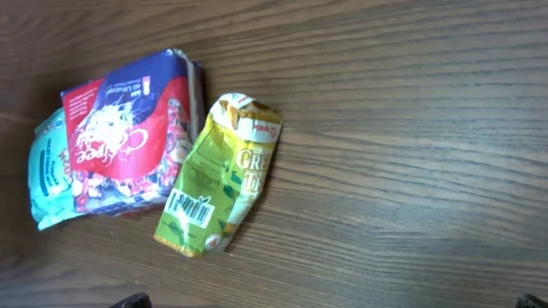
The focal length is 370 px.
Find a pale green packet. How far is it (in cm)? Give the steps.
Pixel: (218, 184)
Edges: (184, 254), (259, 103)
Size in pixels = √((259 − 184)² + (254 − 103)²) = 169 px
Actual size ≈ 13.2 cm
Depth = focal length × actual size / size in pixels = 370 × 13.2 / 169 = 28.9 cm
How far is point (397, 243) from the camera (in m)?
0.29
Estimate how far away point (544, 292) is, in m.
0.26
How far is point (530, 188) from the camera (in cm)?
26.2
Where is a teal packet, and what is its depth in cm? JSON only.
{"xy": [50, 169], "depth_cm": 36.2}
